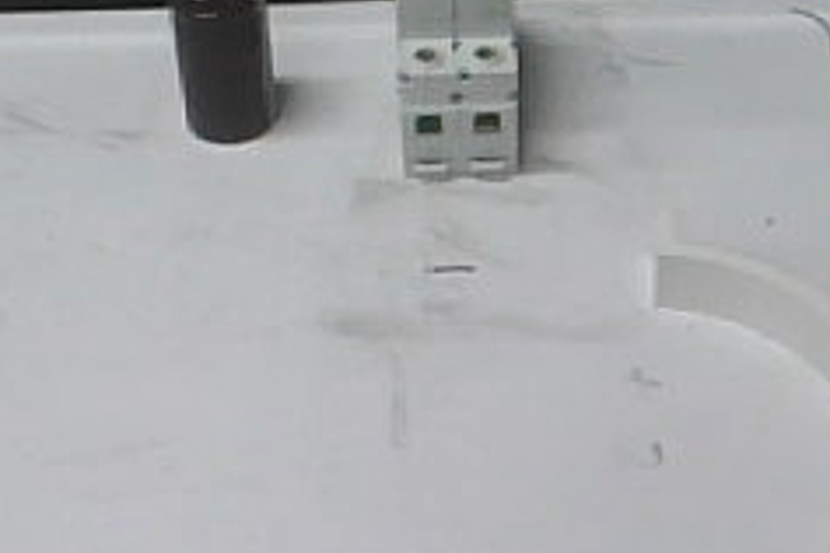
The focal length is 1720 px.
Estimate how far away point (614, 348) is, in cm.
47.2
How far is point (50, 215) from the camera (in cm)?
52.0
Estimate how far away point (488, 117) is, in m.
0.507
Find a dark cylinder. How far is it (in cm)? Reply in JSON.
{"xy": [218, 12], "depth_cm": 51.1}
